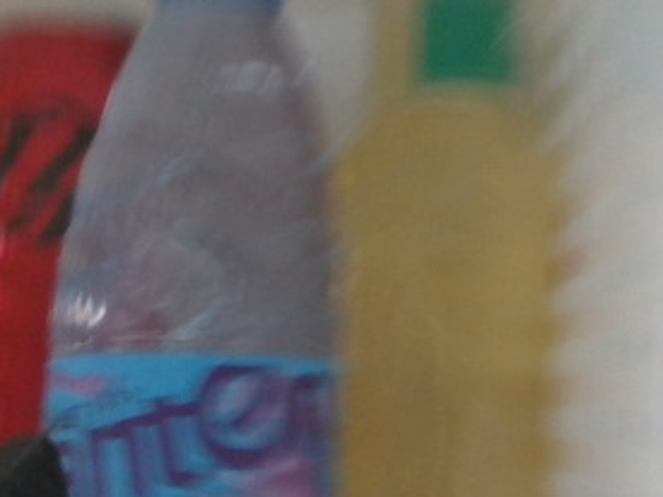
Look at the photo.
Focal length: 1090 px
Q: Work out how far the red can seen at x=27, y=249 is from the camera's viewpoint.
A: 29.0cm
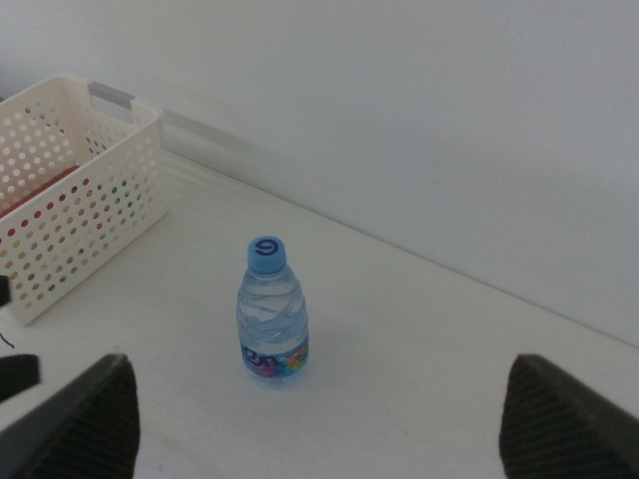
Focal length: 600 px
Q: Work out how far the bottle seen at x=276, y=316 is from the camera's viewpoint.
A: 50.4cm
